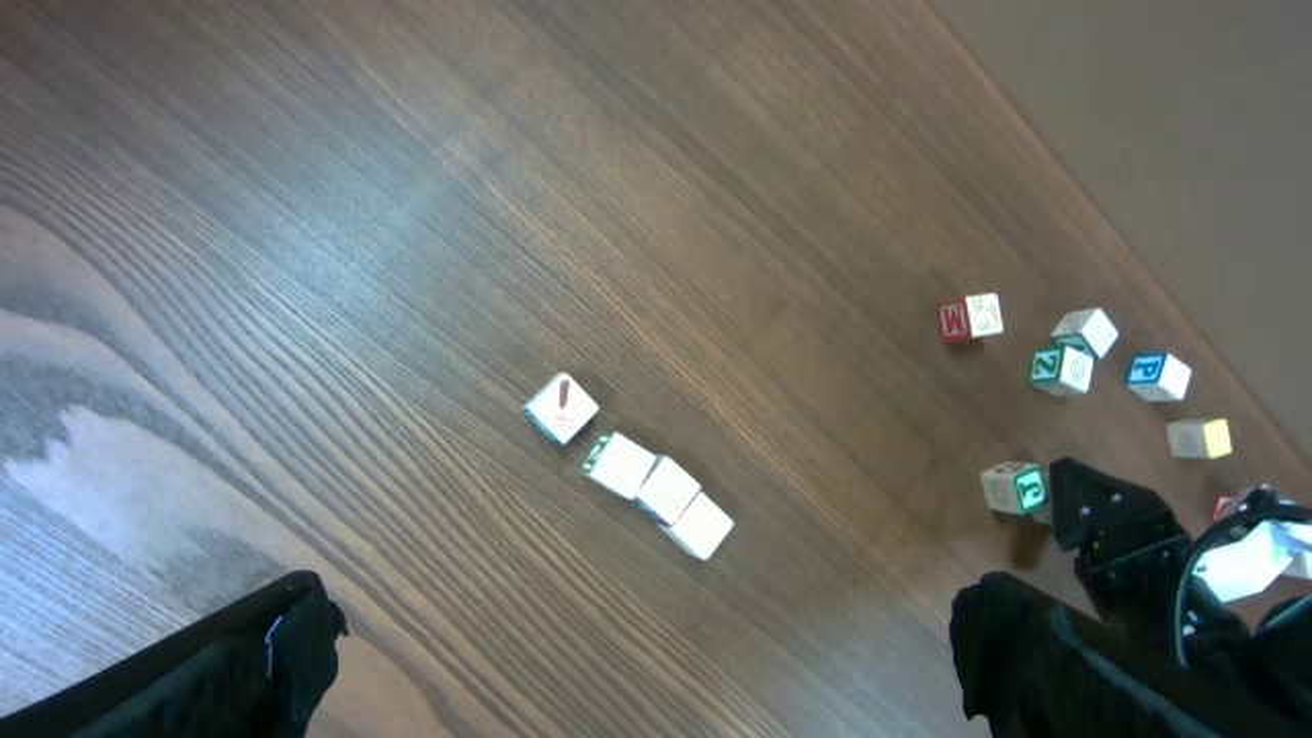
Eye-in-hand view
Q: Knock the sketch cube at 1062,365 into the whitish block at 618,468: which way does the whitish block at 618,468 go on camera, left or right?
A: left
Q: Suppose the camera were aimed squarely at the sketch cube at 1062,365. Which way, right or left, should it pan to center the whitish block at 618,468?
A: left
